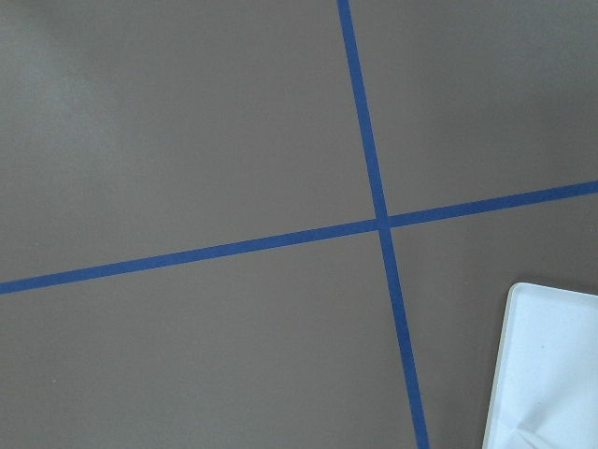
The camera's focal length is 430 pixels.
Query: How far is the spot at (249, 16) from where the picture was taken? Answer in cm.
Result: ~39.3 centimetres
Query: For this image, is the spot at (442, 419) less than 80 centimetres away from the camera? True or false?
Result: true
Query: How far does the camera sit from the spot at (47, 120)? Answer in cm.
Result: ~40.1 centimetres
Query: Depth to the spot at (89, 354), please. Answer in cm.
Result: ~38.6 centimetres
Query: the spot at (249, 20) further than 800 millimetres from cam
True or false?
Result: false
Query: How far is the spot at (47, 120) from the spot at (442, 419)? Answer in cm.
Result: ~43.8 centimetres
